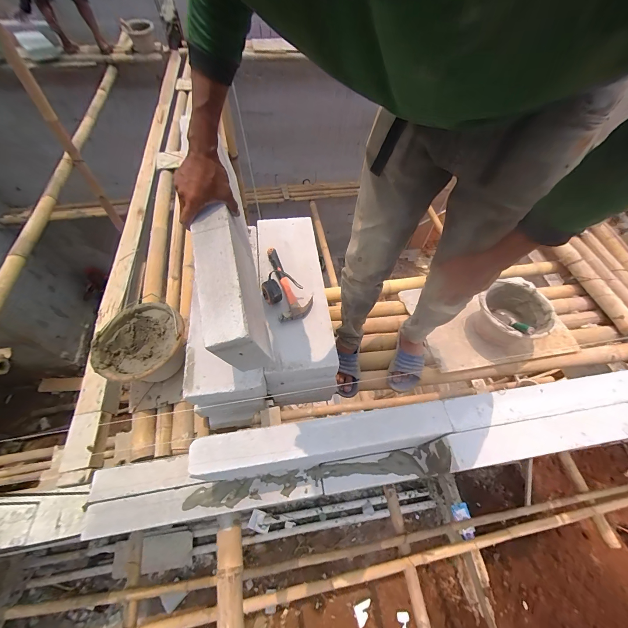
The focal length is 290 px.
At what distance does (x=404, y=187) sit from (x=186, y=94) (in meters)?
2.136

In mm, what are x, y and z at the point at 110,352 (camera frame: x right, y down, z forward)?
(-599, 114, 847)

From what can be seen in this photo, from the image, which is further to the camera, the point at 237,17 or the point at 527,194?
the point at 527,194

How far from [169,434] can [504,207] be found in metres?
1.023

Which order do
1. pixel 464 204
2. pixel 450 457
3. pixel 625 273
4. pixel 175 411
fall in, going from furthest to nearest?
pixel 625 273
pixel 175 411
pixel 450 457
pixel 464 204

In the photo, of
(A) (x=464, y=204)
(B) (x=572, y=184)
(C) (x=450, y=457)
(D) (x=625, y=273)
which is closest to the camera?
(B) (x=572, y=184)

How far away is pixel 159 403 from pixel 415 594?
228.1 centimetres

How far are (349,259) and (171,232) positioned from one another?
1.005 meters

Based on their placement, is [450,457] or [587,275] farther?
[587,275]

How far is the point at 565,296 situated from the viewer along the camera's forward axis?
1349 millimetres

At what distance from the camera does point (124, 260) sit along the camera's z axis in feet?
4.651

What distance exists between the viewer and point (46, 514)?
0.887 m

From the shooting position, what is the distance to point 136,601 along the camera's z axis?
187.9 centimetres

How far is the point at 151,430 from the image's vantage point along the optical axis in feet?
2.841

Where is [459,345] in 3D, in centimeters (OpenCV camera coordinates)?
(57.4, 12.4, 113.1)

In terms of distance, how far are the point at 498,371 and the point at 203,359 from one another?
1.061 m

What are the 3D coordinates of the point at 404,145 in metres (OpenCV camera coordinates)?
(0.155, -0.287, 0.491)

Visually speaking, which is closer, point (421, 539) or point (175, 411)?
point (175, 411)

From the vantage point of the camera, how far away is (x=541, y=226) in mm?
419

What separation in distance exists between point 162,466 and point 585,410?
1.093m

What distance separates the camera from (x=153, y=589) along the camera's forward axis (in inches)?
73.95

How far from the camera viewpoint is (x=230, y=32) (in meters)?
0.423

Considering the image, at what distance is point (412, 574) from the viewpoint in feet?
6.726
